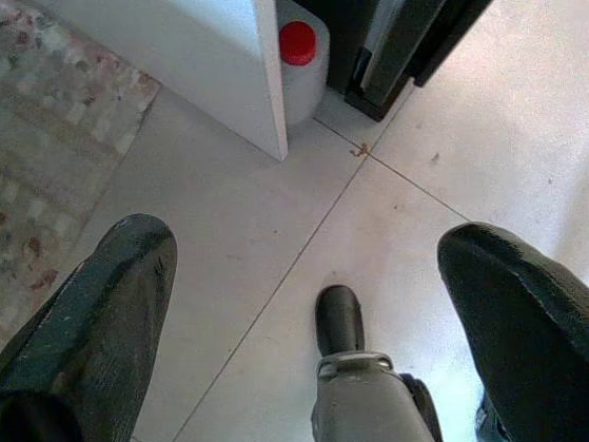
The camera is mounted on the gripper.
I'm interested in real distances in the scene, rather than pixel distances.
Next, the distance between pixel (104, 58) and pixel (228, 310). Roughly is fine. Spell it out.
Eighteen inches.

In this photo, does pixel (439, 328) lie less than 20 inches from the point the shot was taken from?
No.

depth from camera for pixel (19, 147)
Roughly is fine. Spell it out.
Twenty-seven inches.

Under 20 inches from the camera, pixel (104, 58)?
No.

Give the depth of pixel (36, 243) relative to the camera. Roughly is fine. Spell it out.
Twenty-six inches.

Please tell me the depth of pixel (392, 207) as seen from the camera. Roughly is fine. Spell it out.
Twenty-six inches.

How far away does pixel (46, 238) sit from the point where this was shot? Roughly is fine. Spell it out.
Twenty-six inches.

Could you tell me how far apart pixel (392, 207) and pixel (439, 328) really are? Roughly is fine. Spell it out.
Eight inches.

